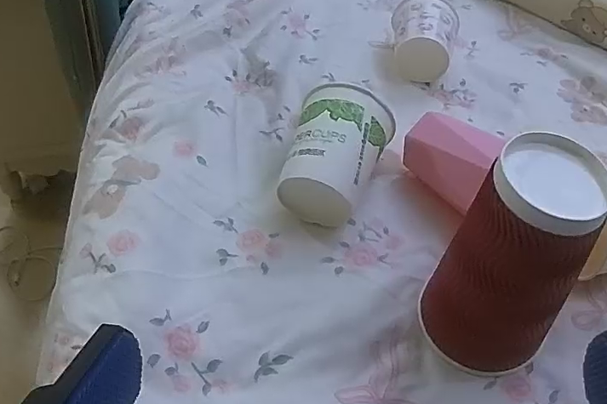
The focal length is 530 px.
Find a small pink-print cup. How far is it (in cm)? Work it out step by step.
Position in the image: (421, 35)
Edge pixels: (392, 32), (452, 46)
Size in the image = √((452 - 392)² + (46 - 32)²) = 62 px
Physical size ≈ 6.0 cm
Distance from the camera = focal length · physical size / size in the image = 530 · 6.0 / 62 = 51.3 cm
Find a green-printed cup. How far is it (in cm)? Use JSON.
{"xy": [332, 155], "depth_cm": 33.5}
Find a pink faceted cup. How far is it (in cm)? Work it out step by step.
Position in the image: (447, 160)
Edge pixels: (427, 186), (469, 122)
Size in the image = √((469 - 427)² + (186 - 122)²) = 77 px
Physical size ≈ 5.5 cm
Distance from the camera = focal length · physical size / size in the image = 530 · 5.5 / 77 = 37.9 cm
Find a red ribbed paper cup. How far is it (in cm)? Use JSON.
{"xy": [506, 270], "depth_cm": 23.8}
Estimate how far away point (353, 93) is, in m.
0.36
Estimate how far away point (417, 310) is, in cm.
31.5
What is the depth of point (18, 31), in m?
0.66
